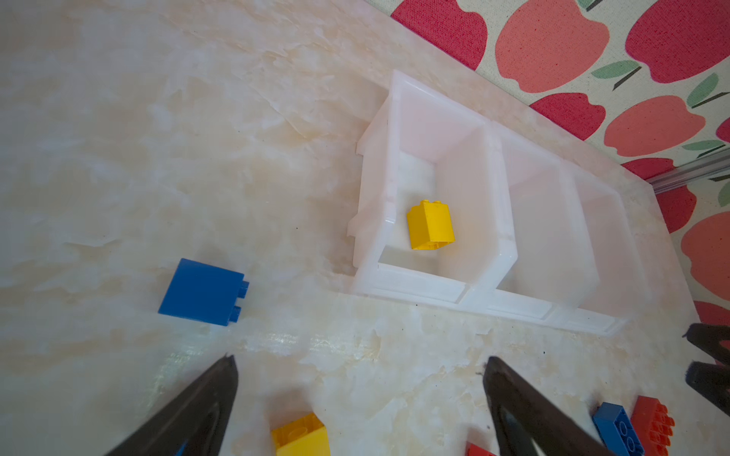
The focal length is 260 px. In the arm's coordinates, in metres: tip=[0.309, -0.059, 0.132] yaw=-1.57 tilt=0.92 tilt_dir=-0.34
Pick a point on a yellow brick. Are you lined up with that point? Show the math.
Yellow brick: at (429, 217)
Where the gripper would land if lowered straight down: (295, 351)
Offset right in the picture ≈ 0.118 m
Offset up in the picture ≈ 0.112 m
Picture right, in the arm's axes = (cos(yaw), sin(yaw)) = (cos(-1.57), sin(-1.57)) = (0.001, -1.000)
Picture up, in the arm's axes = (-sin(yaw), cos(yaw)) = (1.000, 0.001)
Move = offset right * picture right + offset up * picture up = 0.118 * (0.001, -1.000) + 0.112 * (1.000, 0.001) = (0.112, -0.118) m
Target = tip + move = (0.309, -0.059) + (0.112, -0.118) = (0.421, -0.177) m
Distance to move = sqrt(0.112^2 + (-0.118)^2) = 0.163 m
Lined up (within 0.02 m)? 0.163 >= 0.02, so no
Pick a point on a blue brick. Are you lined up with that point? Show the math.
Blue brick: at (206, 288)
Where the gripper would land if lowered straight down: (295, 351)
Offset right in the picture ≈ -0.064 m
Offset up in the picture ≈ 0.037 m
Picture right, in the arm's axes = (cos(yaw), sin(yaw)) = (cos(-1.57), sin(-1.57)) = (0.001, -1.000)
Picture up, in the arm's axes = (-sin(yaw), cos(yaw)) = (1.000, 0.001)
Move = offset right * picture right + offset up * picture up = -0.064 * (0.001, -1.000) + 0.037 * (1.000, 0.001) = (0.037, 0.064) m
Target = tip + move = (0.309, -0.059) + (0.037, 0.064) = (0.346, 0.005) m
Distance to move = sqrt(0.037^2 + 0.064^2) = 0.074 m
Lined up (within 0.02 m)? 0.074 >= 0.02, so no
